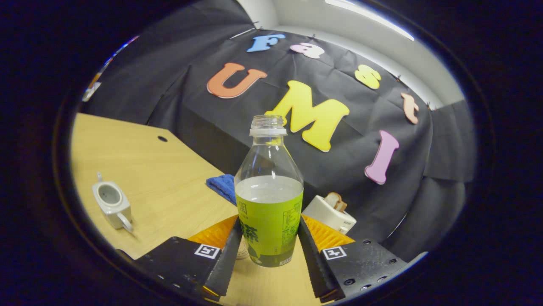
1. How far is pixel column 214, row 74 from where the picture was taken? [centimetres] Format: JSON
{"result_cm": 71}
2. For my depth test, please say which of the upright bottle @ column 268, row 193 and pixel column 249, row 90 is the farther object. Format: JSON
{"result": "pixel column 249, row 90"}
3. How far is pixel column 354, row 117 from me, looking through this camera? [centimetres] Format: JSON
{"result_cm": 60}
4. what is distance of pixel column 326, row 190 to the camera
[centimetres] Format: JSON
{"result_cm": 57}
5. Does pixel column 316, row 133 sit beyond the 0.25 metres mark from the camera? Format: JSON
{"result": true}
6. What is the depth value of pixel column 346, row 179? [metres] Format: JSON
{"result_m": 0.56}
